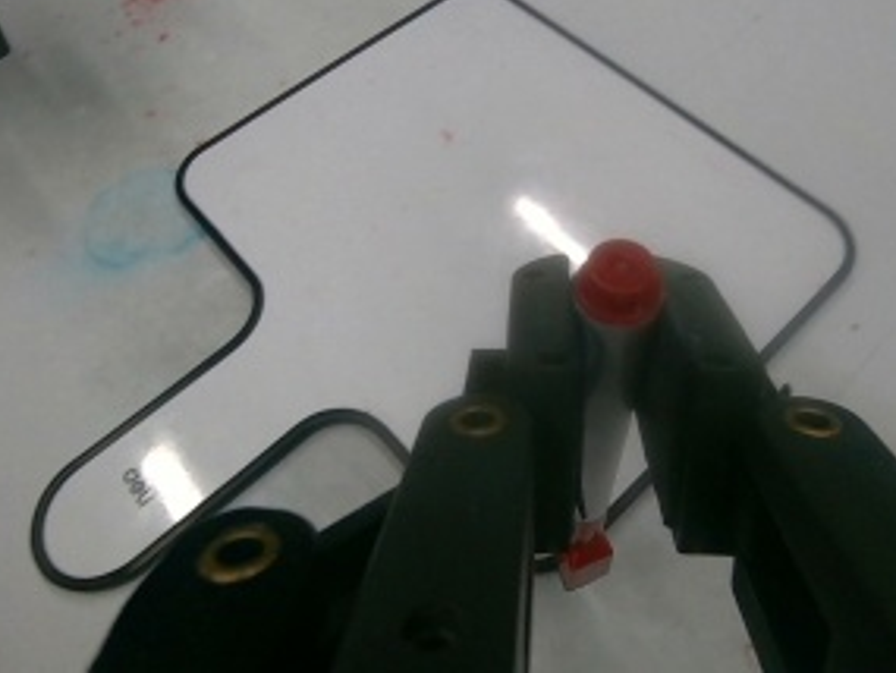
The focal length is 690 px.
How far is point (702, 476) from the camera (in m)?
0.078
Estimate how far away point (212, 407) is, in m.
0.209
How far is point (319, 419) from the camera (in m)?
0.205
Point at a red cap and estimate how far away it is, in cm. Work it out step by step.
Pixel: (617, 284)
Endpoints: (576, 283), (661, 283)
Size in pixels = 661 - 576 = 85 px
Real size ≈ 1.1 cm
Depth = focal length · real size / size in pixels = 690 · 1.1 / 85 = 8.9 cm
